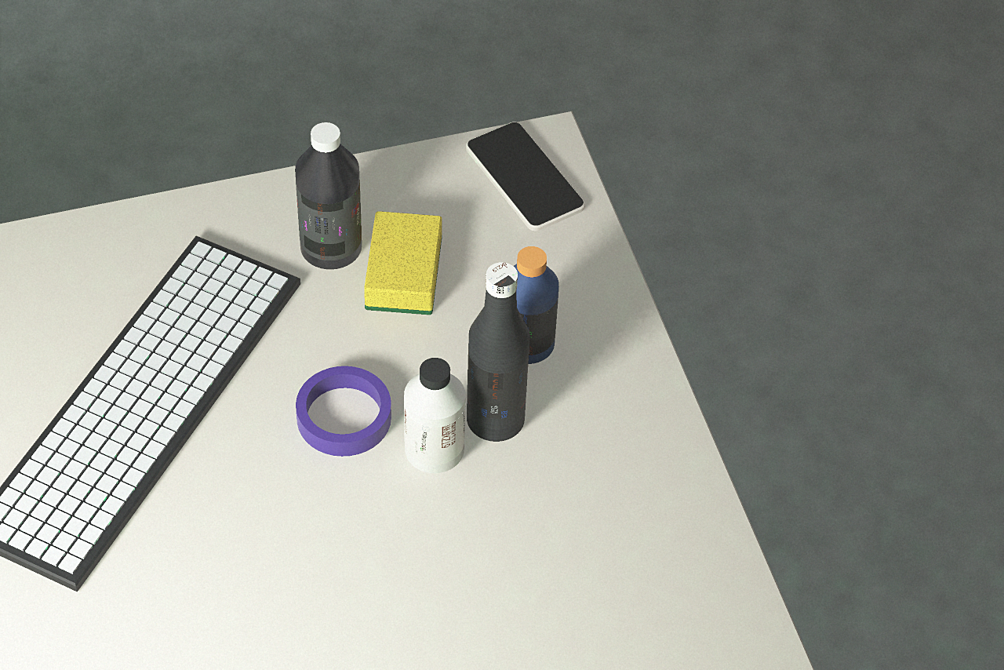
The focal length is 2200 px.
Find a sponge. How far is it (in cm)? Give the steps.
Pixel: (403, 263)
Endpoints: (369, 258), (437, 267)
Span in pixels = √((437 − 369)² + (267 − 258)²) = 69 px
Actual span ≈ 7.4 cm
Distance from the camera = focal length × actual span / span in pixels = 2200 × 7.4 / 69 = 235.9 cm
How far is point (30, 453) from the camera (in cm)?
220.0
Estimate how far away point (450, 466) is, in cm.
221.5
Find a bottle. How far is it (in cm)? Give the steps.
Pixel: (434, 418)
Endpoints: (404, 415), (464, 415)
Span in pixels = 464 − 404 = 60 px
Actual span ≈ 5.9 cm
Distance from the camera = focal length × actual span / span in pixels = 2200 × 5.9 / 60 = 216.3 cm
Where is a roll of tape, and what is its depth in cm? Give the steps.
Pixel: (343, 441)
Endpoints: (296, 411), (391, 411)
Span in pixels = 391 − 296 = 95 px
Actual span ≈ 9.6 cm
Distance from the camera = focal length × actual span / span in pixels = 2200 × 9.6 / 95 = 222.3 cm
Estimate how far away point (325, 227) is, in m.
2.322
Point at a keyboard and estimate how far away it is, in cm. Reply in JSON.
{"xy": [136, 410], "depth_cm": 223.3}
